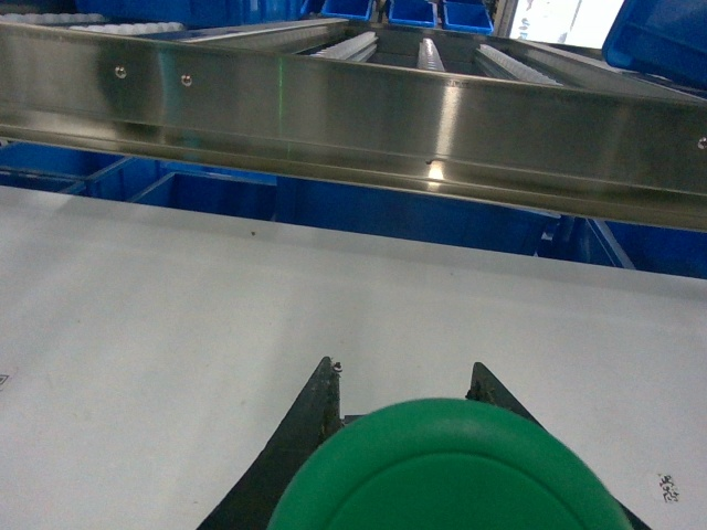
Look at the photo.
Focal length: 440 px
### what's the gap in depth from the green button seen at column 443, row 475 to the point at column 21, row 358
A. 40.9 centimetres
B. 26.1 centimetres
B

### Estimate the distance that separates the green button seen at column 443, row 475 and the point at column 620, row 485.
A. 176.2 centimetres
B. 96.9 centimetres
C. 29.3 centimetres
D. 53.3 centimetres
C

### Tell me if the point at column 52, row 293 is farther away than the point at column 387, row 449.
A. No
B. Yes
B

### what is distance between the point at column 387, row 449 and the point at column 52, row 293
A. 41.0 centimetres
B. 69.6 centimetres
A

